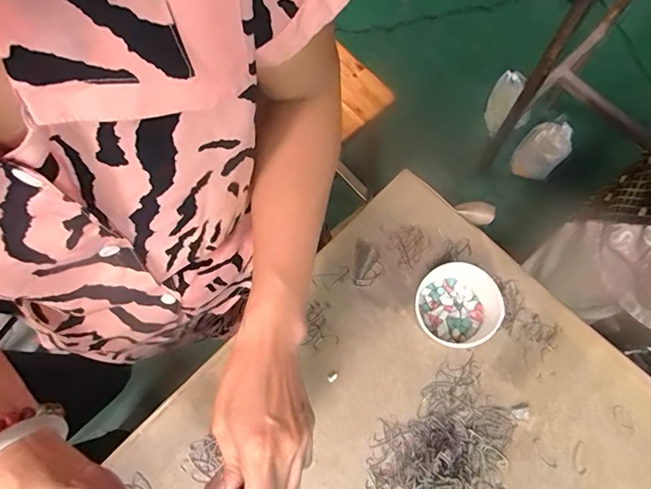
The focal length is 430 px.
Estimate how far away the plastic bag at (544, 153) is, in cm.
136.0
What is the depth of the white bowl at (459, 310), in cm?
51.7
